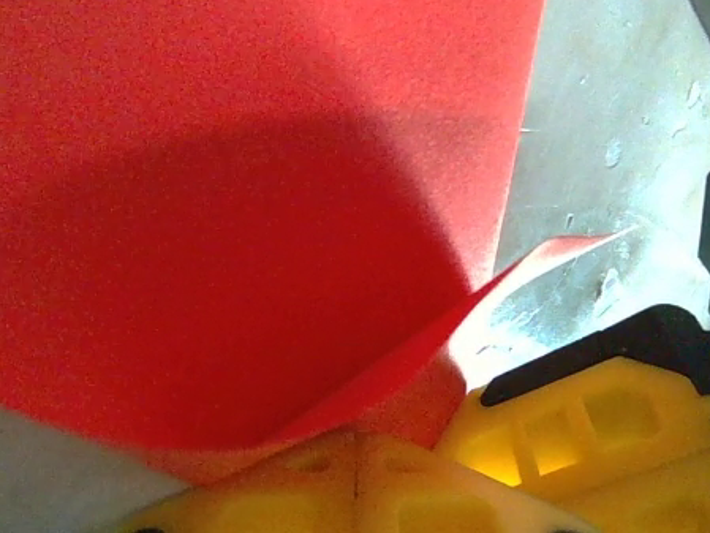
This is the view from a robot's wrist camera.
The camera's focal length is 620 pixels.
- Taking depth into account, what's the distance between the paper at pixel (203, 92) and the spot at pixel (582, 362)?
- ~79 millimetres
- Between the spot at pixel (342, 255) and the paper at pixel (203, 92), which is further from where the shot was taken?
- the spot at pixel (342, 255)
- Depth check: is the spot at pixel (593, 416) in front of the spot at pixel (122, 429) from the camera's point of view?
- no
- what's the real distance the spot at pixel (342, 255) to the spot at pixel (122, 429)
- ~32 millimetres
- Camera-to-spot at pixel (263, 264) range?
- ~70 millimetres
